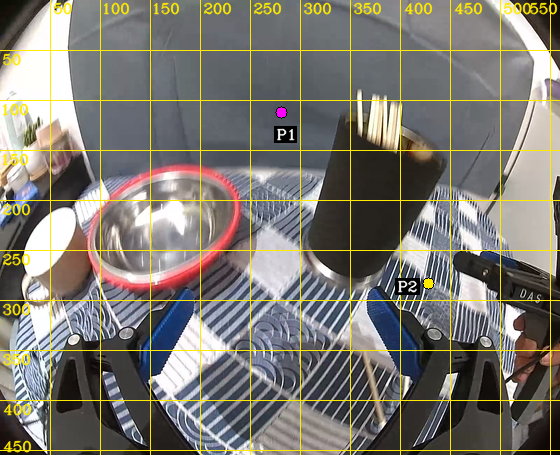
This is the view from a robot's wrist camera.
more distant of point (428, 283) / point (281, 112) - Point (281, 112).
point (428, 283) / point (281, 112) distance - 0.339 metres.
